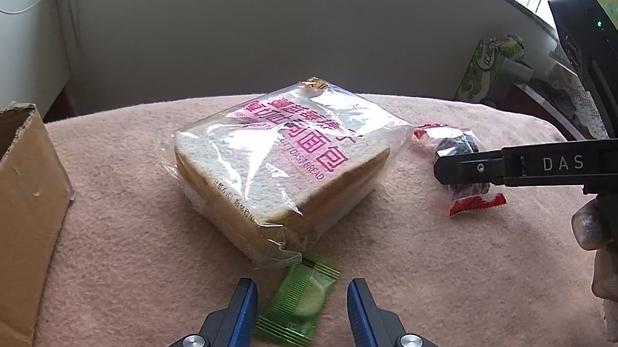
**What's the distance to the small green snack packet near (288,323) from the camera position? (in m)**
About 0.120 m.

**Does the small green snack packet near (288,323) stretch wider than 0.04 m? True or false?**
False.

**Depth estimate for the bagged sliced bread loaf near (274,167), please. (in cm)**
About 12.7 cm.

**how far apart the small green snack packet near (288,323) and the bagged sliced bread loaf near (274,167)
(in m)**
About 0.068 m.

